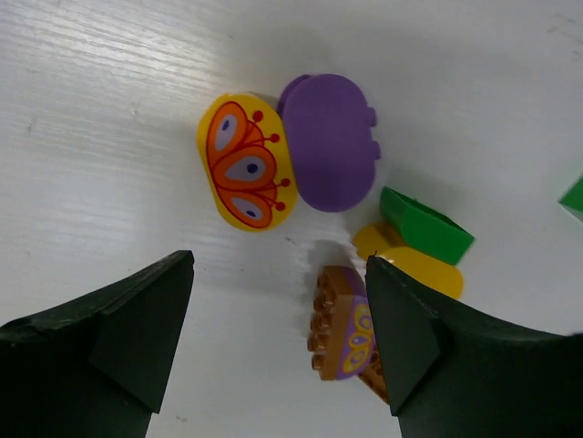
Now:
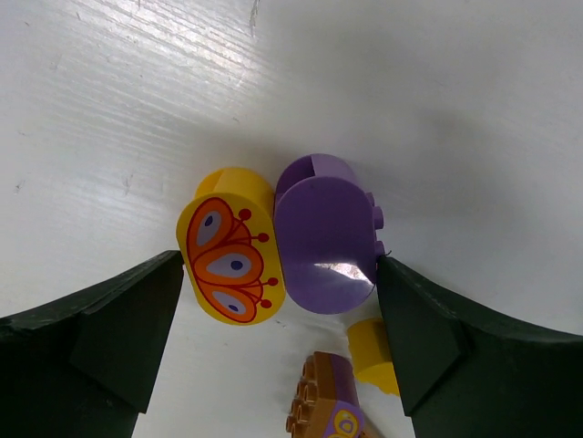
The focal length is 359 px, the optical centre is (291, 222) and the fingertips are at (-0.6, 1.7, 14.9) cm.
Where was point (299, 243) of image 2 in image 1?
[307, 141]
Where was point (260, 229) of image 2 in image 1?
[271, 130]
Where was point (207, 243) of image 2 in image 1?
[225, 147]
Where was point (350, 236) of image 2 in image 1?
[350, 132]
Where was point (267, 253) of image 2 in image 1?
[279, 154]
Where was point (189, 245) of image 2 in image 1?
[208, 151]
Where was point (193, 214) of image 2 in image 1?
[211, 120]
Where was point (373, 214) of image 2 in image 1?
[368, 114]
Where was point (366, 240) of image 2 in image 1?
[364, 136]
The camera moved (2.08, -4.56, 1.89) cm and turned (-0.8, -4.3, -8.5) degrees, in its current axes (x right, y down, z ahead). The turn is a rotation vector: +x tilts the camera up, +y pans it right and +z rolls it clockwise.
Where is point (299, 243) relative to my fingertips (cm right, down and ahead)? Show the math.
In image 1: (307, 141)
Lens distortion: small
With the camera's turn undone = (307, 141) rotated by (0.8, 4.3, 8.5) degrees = (346, 140)
Disparity in y = 140 - 243 = -103 px
Pixels from centre = 140 - 222 = -82 px
Depth = (focal length * move down - pixels from centre * move ahead) / disparity = (359 * (-4.56) - (-82) * 1.89) / (-103) = (-1637.04 - (-154.98)) / (-103) = -1482.06 / (-103) = 14.4 cm
Right of the camera = (x - centre x) * depth / focal length = (299 - 291) * 14.4 / 359 = 0.3 cm
Down from the camera = (y - centre y) * depth / focal length = (243 - 222) * 14.4 / 359 = 0.8 cm
Offset = (right, down, depth) - fingertips = (0.3, 0.8, 14.4) - (-0.6, 1.7, 14.9) = (0.9, -0.9, -0.5) cm
Between the fingers? yes
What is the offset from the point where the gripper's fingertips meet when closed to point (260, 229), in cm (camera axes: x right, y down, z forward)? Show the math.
In image 1: (271, 130)
Lens distortion: small
With the camera's turn undone = (271, 130) rotated by (0.8, 4.3, 8.5) degrees = (312, 125)
Disparity in y = 125 - 229 = -104 px
Pixels from centre = 125 - 222 = -97 px
Depth = (focal length * move down - pixels from centre * move ahead) / disparity = (359 * (-4.56) - (-97) * 1.89) / (-104) = (-1637.04 - (-183.33)) / (-104) = -1453.71 / (-104) = 14.0 cm
Right of the camera = (x - centre x) * depth / focal length = (260 - 291) * 14.0 / 359 = -1.2 cm
Down from the camera = (y - centre y) * depth / focal length = (229 - 222) * 14.0 / 359 = 0.3 cm
Offset = (right, down, depth) - fingertips = (-1.2, 0.3, 14.0) - (-0.6, 1.7, 14.9) = (-0.6, -1.4, -0.9) cm
Between the fingers? maybe
